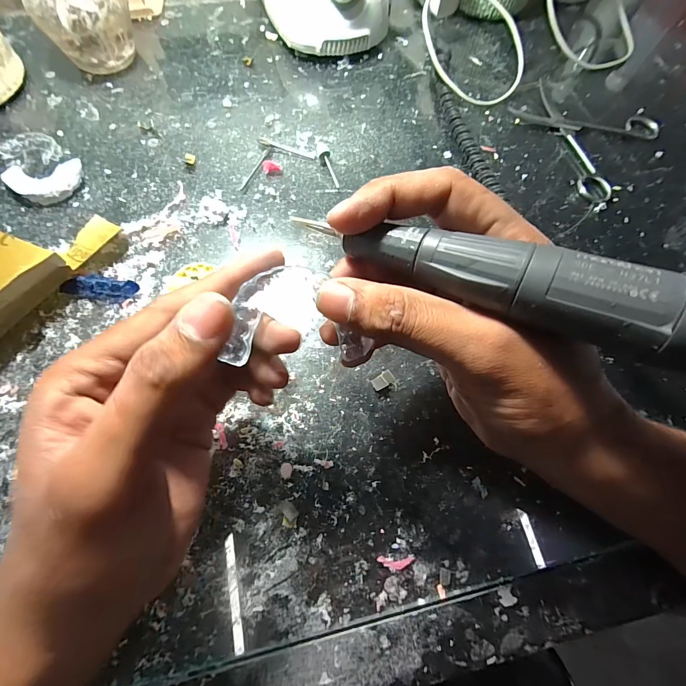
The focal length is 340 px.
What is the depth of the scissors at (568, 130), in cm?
30.9
